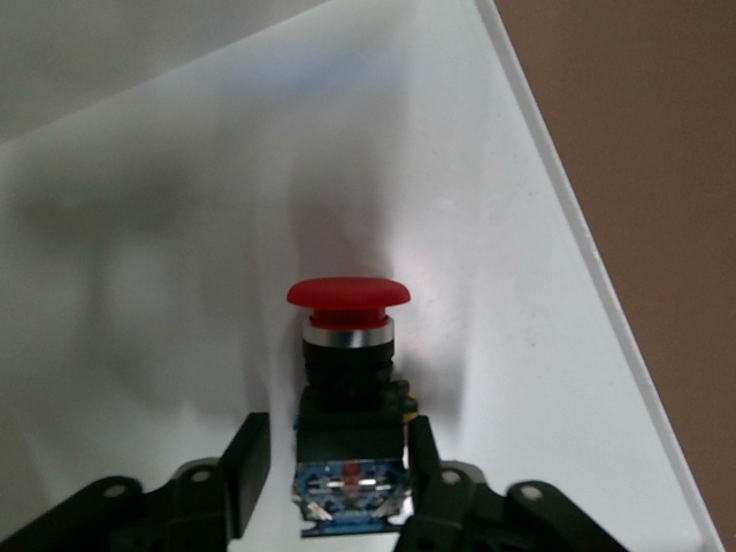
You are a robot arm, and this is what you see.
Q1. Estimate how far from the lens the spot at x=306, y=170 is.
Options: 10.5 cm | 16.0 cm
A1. 16.0 cm

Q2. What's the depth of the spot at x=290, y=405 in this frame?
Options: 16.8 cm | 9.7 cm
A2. 16.8 cm

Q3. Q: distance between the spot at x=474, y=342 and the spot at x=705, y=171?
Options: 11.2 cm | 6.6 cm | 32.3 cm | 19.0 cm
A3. 11.2 cm

